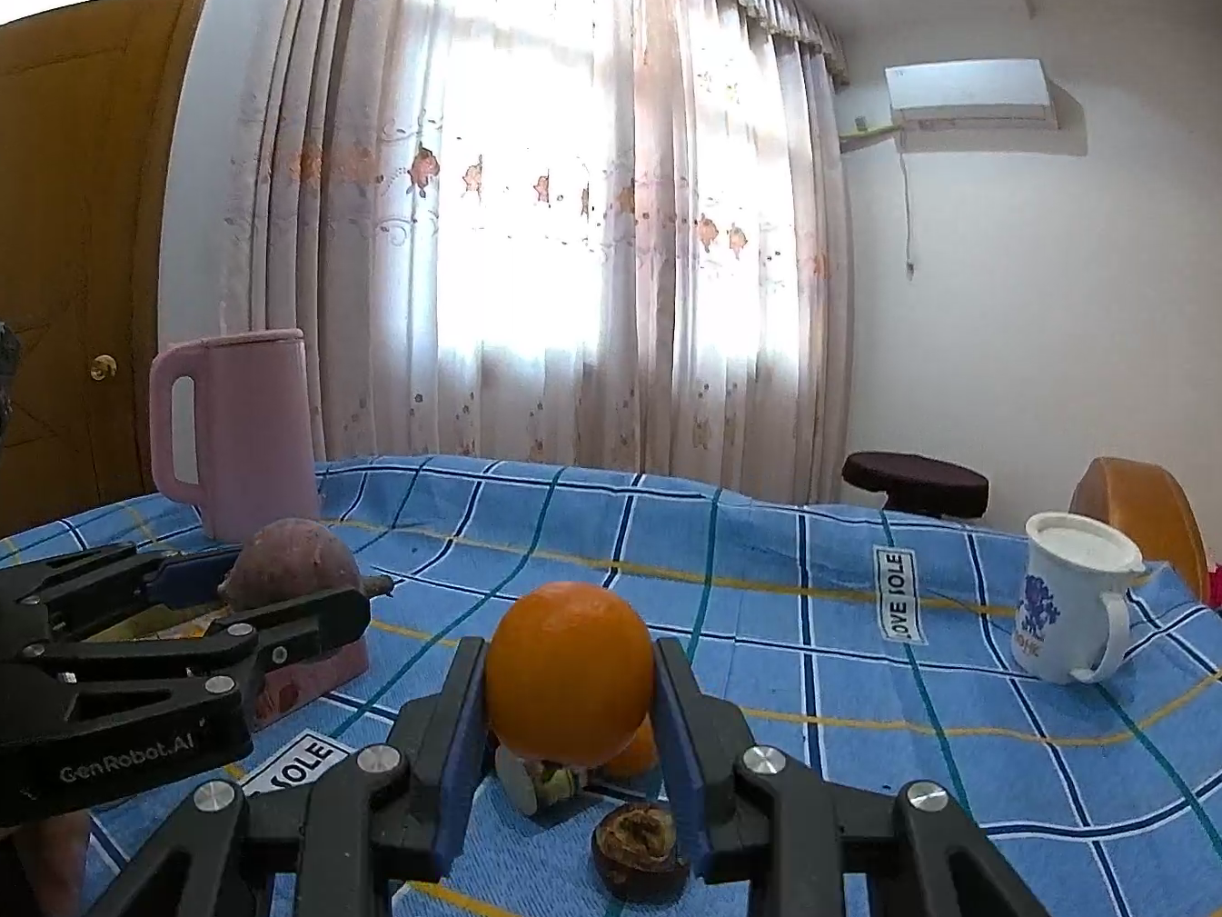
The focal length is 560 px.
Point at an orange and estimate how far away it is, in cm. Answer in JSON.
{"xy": [571, 660], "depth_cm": 10.2}
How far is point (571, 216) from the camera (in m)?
1.364
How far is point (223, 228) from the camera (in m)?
0.857
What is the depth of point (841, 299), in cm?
210.3
